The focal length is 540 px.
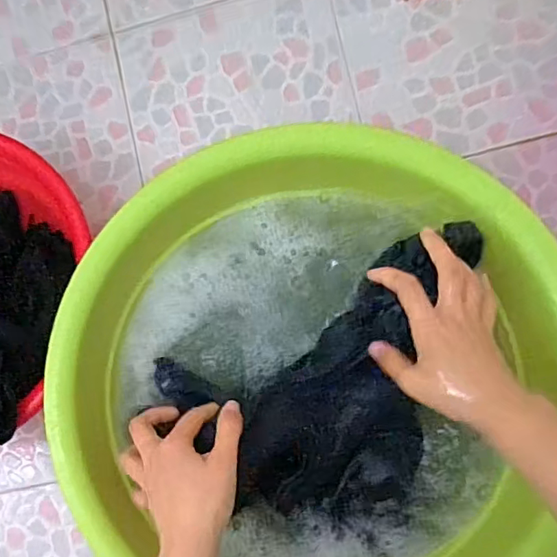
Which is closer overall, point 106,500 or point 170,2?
point 106,500

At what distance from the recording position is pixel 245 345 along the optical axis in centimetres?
56.8

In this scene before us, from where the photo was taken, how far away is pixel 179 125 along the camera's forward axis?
765 millimetres

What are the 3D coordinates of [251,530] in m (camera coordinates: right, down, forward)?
(-0.028, 0.263, 0.529)

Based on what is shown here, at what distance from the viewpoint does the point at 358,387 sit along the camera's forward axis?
1.843ft

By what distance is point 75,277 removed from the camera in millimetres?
506

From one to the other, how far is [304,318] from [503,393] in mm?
214

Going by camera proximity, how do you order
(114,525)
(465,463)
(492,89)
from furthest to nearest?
(492,89) → (465,463) → (114,525)

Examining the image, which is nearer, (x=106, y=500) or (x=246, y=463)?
(x=106, y=500)

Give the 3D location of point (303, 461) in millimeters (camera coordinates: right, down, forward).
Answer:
(25, 194, 550)

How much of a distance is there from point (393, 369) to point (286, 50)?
1.628ft

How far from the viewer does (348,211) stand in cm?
58.9

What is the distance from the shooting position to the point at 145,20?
31.27 inches

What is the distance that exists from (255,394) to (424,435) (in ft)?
0.568

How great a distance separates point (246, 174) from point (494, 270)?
0.249 metres

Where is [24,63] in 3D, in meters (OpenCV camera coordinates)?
(-0.364, -0.298, 0.784)

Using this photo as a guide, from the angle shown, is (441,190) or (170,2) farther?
(170,2)

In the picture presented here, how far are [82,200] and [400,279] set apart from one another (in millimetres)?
464

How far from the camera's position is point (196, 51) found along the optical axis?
2.571 ft

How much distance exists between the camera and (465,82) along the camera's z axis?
0.766m

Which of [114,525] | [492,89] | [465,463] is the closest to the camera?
[114,525]

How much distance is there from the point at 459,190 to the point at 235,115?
350mm

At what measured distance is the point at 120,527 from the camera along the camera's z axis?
0.483m
